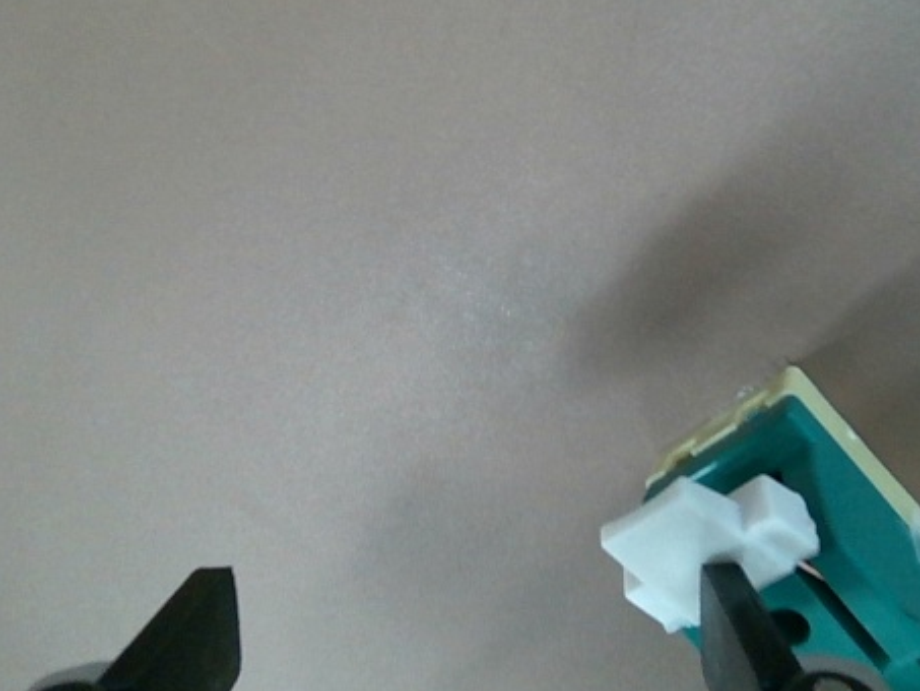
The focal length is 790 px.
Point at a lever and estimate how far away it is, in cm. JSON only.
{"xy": [699, 551], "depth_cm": 15.4}
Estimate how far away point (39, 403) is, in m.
0.287
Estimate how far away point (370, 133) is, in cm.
20.7
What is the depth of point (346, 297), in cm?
22.5
